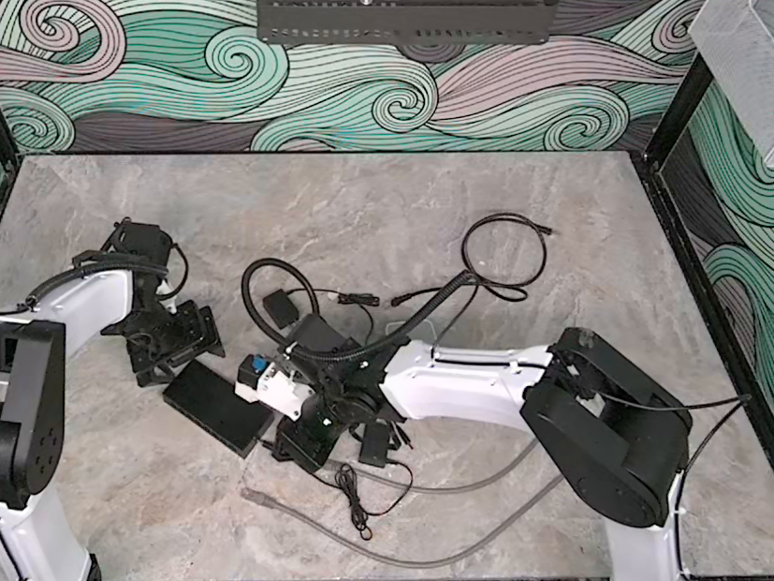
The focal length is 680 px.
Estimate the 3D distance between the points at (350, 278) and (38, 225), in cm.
53.1
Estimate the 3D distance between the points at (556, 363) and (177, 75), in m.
0.84
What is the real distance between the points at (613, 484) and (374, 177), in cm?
78.1
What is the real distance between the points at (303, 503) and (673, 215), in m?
0.85
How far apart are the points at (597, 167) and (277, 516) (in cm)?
83.5
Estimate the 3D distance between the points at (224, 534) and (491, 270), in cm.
56.3
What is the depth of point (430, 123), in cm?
125.9
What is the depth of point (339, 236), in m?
1.13
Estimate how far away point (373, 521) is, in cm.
83.6
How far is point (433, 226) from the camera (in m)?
1.15
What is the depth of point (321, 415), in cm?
78.1
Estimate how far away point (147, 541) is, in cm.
82.0
